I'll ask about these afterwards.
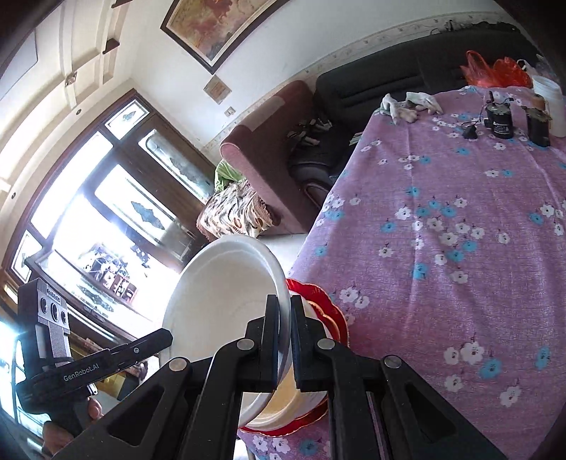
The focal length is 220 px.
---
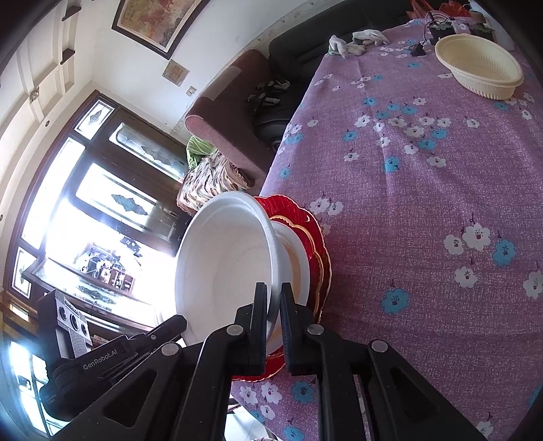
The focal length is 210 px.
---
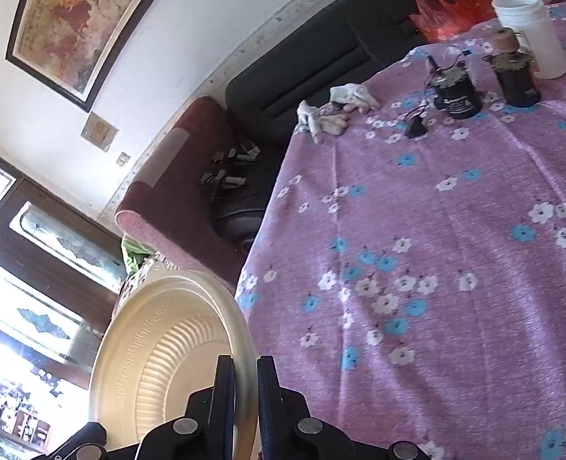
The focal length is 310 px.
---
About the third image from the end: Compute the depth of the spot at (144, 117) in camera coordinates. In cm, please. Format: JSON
{"answer_cm": 235.4}
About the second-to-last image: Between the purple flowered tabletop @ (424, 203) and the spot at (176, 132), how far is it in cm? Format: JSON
{"answer_cm": 339.6}
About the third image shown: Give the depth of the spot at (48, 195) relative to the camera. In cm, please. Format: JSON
{"answer_cm": 264.5}
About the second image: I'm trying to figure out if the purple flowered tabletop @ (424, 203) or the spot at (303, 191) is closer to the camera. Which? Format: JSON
{"answer": "purple flowered tabletop @ (424, 203)"}
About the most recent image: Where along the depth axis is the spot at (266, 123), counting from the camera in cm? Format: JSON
{"answer_cm": 156.7}
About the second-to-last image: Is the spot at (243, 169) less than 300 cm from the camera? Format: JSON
{"answer": true}
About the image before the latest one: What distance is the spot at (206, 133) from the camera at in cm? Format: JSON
{"answer_cm": 117.2}
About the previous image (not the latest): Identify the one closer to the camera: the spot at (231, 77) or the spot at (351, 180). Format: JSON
{"answer": "spot at (351, 180)"}
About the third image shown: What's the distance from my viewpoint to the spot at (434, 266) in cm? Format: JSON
{"answer_cm": 26.8}
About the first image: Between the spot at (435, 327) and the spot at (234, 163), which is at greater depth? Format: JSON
{"answer": "spot at (234, 163)"}
